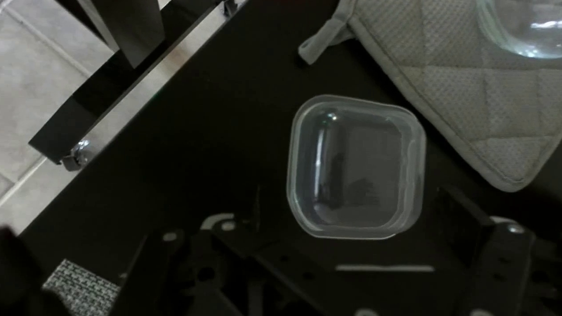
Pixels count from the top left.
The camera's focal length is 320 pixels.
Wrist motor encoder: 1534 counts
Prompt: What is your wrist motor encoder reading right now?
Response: 1534 counts

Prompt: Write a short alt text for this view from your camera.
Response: A clear plastic container sits on a black surface near a grey quilted potholder, with dark gripper parts along the bottom edge.

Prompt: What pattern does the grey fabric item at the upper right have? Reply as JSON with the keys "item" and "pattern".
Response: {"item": "grey fabric potholder", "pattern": "quilted"}

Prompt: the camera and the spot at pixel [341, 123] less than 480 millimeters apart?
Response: Yep

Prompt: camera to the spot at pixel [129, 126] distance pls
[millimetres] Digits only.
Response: 181

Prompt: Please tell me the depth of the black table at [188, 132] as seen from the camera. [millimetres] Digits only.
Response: 189

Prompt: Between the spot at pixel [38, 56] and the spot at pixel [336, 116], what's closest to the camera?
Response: spot at pixel [336, 116]

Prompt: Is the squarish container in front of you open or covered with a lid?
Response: The container looks open, with no lid on it.

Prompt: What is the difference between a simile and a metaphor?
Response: A simile compares things using words such as "like" or "as", while a metaphor describes one thing as if it were another.

